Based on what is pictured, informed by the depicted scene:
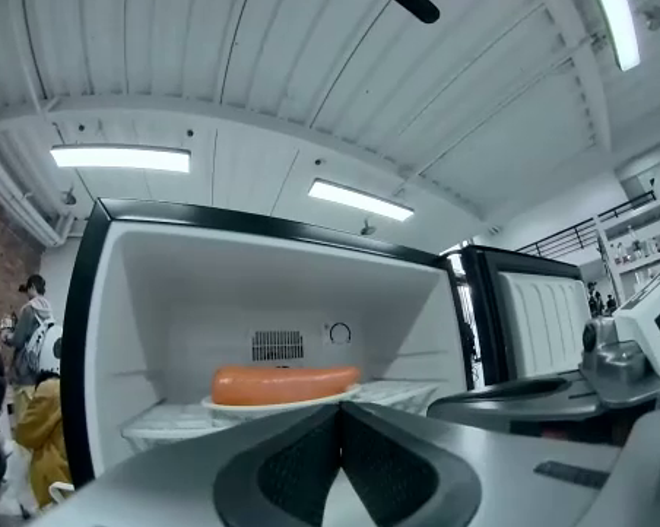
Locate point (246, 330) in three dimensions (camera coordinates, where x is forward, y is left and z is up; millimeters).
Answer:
(326, 134, -104)

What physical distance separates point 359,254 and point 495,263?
19.1cm

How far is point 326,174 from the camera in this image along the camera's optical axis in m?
2.223

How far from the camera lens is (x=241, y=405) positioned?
17.0 cm

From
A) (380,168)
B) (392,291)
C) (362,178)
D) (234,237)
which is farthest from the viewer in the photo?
(362,178)

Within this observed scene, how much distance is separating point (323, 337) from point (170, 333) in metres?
0.249

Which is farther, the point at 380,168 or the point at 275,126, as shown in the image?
the point at 380,168

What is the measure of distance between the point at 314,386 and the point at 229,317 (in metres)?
0.186

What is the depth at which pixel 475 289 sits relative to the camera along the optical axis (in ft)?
0.822

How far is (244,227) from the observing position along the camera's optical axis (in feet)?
0.586

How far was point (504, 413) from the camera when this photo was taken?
7.8 centimetres

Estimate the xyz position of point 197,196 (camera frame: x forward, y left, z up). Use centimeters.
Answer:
(228.6, 147.4, 78.8)

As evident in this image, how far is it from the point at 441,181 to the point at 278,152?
182.4 centimetres

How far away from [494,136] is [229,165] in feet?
8.367

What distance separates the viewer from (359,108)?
1.604 m

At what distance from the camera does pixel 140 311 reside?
169mm

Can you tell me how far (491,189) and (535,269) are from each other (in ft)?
9.766

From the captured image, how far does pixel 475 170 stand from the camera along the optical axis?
2.191 m

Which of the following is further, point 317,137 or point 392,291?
point 317,137

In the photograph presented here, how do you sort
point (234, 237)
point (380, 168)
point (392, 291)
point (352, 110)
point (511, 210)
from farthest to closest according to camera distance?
1. point (511, 210)
2. point (380, 168)
3. point (352, 110)
4. point (392, 291)
5. point (234, 237)

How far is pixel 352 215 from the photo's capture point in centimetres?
295.1

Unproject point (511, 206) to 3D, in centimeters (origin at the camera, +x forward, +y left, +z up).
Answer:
(278.1, -272.0, 95.1)

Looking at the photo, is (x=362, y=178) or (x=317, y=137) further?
(x=362, y=178)
